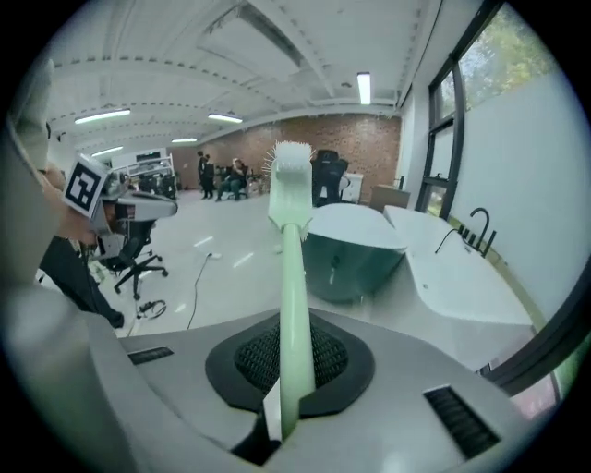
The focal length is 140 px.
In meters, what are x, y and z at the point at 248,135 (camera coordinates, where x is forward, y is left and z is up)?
(5.275, 1.903, 4.228)

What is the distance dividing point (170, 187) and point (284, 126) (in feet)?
18.220

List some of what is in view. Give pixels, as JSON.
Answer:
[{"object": "handle", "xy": [295, 278]}]

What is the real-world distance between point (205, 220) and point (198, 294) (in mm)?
2383

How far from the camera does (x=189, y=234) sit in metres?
2.383

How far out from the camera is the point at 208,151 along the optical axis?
6.885m

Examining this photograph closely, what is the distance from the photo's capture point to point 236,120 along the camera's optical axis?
4275mm

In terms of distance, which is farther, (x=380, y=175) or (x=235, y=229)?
(x=380, y=175)

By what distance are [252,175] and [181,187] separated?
5475 millimetres

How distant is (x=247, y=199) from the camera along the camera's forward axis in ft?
16.225

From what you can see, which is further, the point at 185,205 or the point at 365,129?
the point at 185,205

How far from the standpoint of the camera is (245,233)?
2.433 metres

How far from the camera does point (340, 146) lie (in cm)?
391.3

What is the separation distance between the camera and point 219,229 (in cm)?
255.9

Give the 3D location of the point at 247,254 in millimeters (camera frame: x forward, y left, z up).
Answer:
(1839, 604, -312)

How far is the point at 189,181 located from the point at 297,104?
7257mm

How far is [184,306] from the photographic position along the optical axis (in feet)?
3.368
